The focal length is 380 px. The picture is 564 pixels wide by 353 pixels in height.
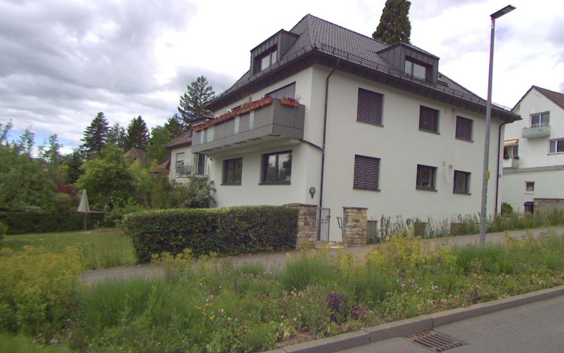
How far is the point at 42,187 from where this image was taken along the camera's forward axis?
1261 cm

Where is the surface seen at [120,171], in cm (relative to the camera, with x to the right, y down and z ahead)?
(-952, -28, 2272)

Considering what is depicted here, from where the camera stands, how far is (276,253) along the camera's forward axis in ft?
31.1

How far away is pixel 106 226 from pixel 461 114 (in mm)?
20033

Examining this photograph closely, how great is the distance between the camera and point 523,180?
24975 mm

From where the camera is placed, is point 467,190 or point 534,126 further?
point 534,126

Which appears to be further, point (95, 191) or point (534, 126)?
point (534, 126)

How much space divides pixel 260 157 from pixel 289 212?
8147mm

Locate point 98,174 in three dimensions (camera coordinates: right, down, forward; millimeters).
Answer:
(-10438, -103, 22098)

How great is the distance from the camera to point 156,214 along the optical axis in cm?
889

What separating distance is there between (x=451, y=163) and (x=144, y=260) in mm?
16386

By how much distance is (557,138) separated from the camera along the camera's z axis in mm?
37538

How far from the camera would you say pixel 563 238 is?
303 inches

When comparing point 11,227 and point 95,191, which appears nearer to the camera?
point 11,227

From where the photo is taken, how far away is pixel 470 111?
20.4 m

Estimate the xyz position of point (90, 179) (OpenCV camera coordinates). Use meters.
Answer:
(-11.12, 0.18, 22.44)

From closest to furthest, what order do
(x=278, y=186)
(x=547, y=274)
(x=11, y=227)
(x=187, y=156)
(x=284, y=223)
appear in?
(x=547, y=274), (x=284, y=223), (x=278, y=186), (x=11, y=227), (x=187, y=156)

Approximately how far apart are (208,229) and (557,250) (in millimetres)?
7582

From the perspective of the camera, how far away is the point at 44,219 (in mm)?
20825

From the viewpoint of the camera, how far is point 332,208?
15481 millimetres

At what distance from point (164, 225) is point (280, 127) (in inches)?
273

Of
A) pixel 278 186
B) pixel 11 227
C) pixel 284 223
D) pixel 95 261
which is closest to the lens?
pixel 95 261

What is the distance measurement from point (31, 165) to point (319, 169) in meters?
9.59
